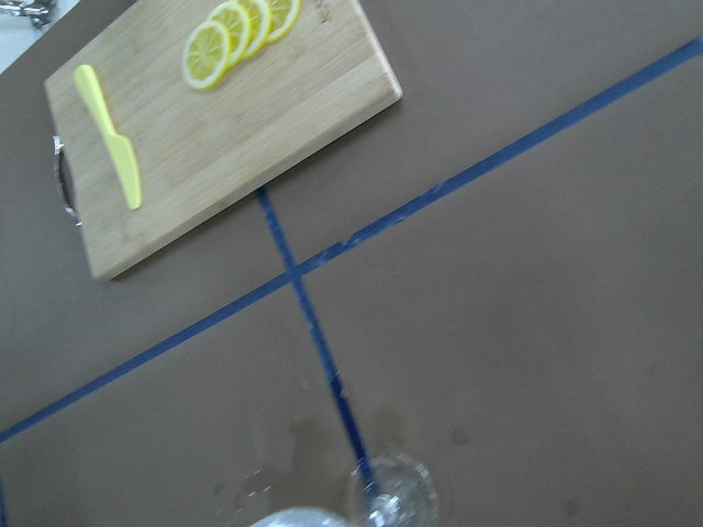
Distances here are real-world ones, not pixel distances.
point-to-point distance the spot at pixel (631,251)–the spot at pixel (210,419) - 35.0 centimetres
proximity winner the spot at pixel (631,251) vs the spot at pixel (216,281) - the spot at pixel (631,251)
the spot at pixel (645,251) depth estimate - 32.2 centimetres
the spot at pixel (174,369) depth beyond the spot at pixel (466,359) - 9.9 centimetres
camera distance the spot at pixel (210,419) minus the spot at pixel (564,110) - 8.4 centimetres
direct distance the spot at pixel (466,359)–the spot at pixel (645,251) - 13.5 centimetres
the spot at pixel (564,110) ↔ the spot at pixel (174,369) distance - 38.2 centimetres
